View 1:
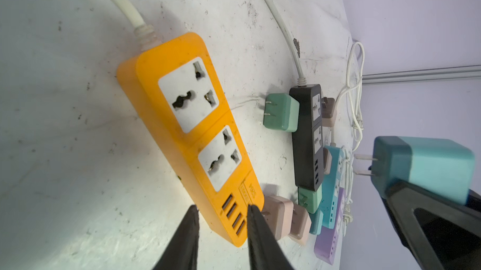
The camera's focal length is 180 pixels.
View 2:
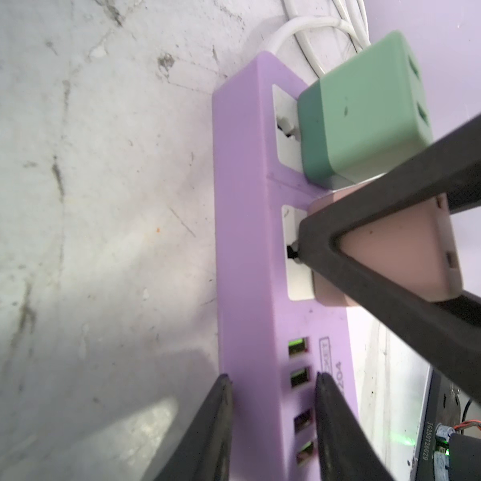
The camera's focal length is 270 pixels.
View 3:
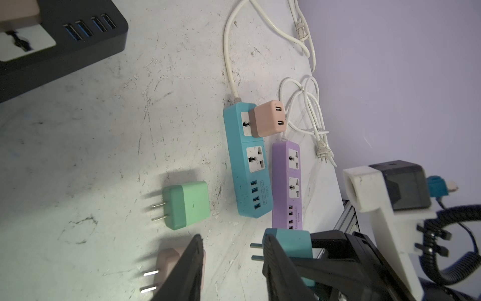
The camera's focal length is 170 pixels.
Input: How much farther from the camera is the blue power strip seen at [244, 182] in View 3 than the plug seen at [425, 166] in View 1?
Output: 124 millimetres
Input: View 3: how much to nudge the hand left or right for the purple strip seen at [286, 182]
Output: 90 millimetres right
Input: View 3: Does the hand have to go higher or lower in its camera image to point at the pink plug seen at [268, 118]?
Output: up
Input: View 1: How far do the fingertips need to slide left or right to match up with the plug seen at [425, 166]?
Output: 136 millimetres right
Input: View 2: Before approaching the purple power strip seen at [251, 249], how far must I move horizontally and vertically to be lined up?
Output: 8 millimetres left, then 40 millimetres up
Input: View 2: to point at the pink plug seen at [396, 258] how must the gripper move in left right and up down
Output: 39 millimetres right, then 43 millimetres up
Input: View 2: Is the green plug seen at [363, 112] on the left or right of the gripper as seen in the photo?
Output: right
